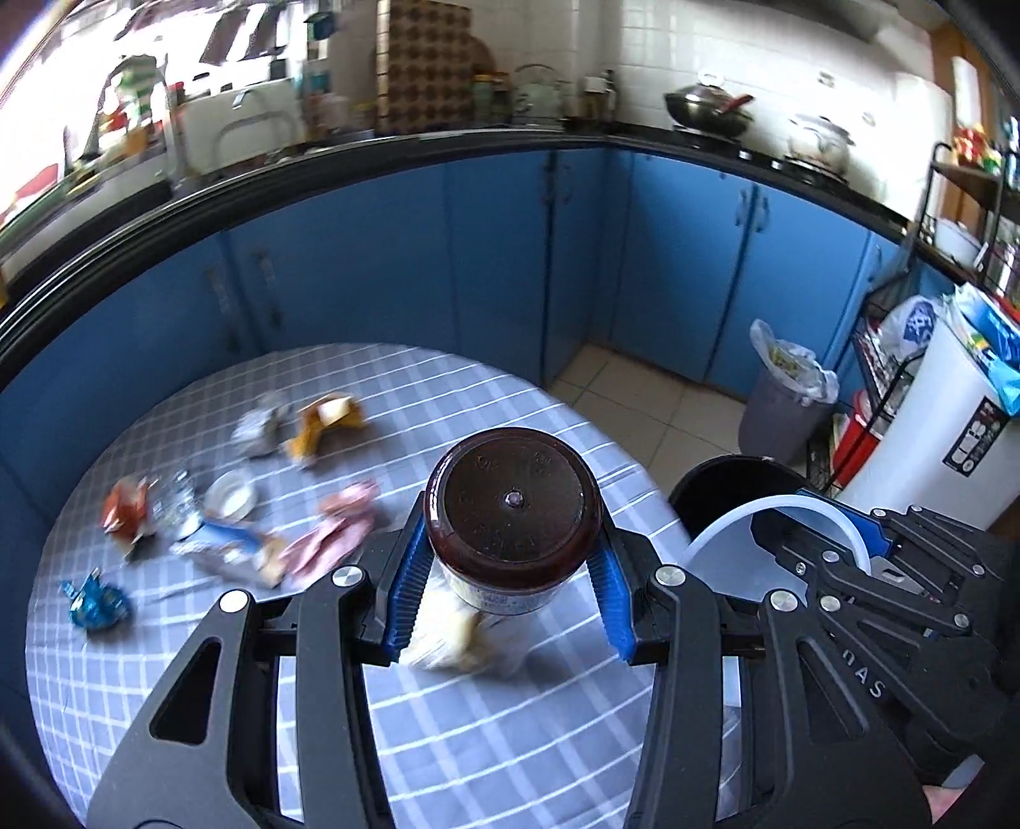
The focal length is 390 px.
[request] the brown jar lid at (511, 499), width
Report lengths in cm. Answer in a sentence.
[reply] In reality, the brown jar lid at (511, 499) is 4.5 cm wide.
